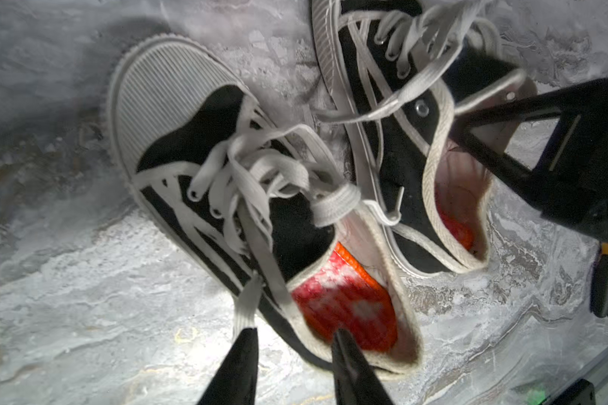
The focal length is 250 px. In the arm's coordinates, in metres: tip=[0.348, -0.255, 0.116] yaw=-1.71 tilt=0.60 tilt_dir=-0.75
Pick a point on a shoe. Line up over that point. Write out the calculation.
Shoe: at (263, 211)
Where the gripper would land: (247, 275)
Gap right in the image ≈ -0.007 m (measured in the arm's xy plane; from this camera angle, the point appears right of the landing spot)
Gap up in the image ≈ 0.047 m
Image right, in the arm's axes = (cos(yaw), sin(yaw)) = (cos(-1.71), sin(-1.71)) = (-0.139, -0.990)
Image up, in the arm's axes = (-sin(yaw), cos(yaw)) = (0.990, -0.139)
Move = gap right · image right + gap up · image up = -0.007 · (-0.139, -0.990) + 0.047 · (0.990, -0.139) = (0.048, 0.000) m
Target = tip + move = (0.348, -0.255) + (0.048, 0.000) = (0.396, -0.255) m
Length of the move = √(0.048² + 0.000²) = 0.048 m
Lined up before the move (within 0.02 m)? 0.048 ≥ 0.02, so no
